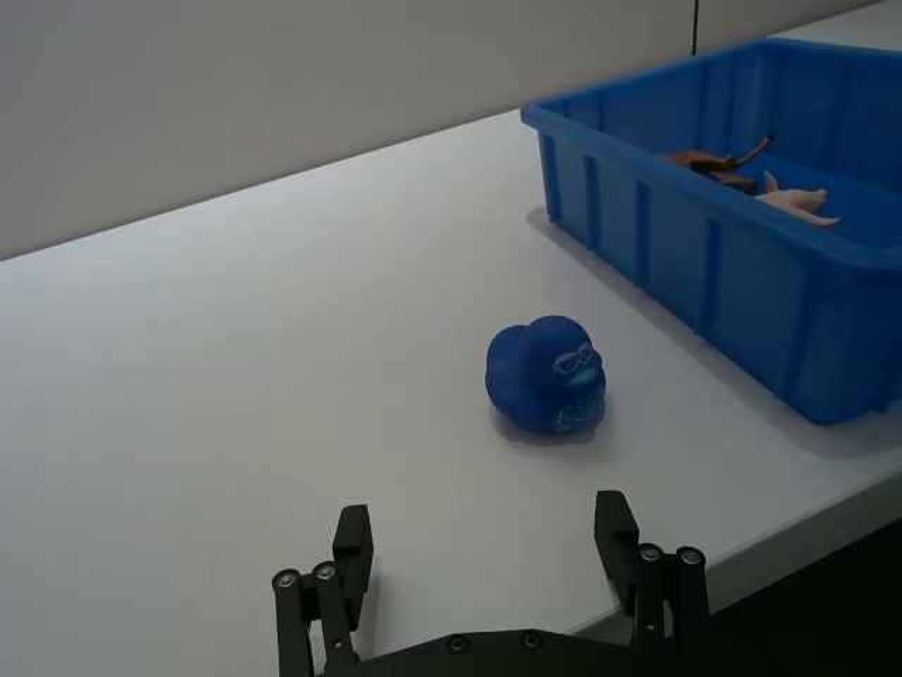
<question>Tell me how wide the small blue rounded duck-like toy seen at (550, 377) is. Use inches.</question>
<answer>1.8 in</answer>
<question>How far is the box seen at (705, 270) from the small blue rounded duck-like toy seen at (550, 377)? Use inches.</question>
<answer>3.2 in</answer>
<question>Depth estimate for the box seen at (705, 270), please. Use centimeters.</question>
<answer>22.0 cm</answer>
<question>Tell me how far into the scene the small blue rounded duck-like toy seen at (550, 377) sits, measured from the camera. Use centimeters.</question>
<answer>19.6 cm</answer>
